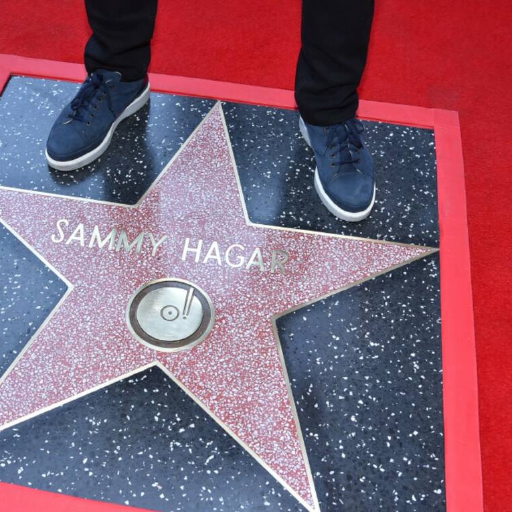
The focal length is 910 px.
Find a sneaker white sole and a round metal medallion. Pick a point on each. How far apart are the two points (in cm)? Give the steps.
Sneaker white sole: at (327, 198), depth ≈ 175.8 cm
Round metal medallion: at (170, 314), depth ≈ 162.9 cm
Difference across the image ≈ 37.2 cm
Depth difference = 175.8 - 162.9 = 12.9 cm
Straight-line distance = sqrt(difference across the image^2 + depth difference^2) = sqrt(37.2^2 + 12.9^2) = 39.4 cm
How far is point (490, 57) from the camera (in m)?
2.065
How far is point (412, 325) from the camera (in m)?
1.635
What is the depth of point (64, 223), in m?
1.744
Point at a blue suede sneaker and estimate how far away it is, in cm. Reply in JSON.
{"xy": [343, 168], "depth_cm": 174.9}
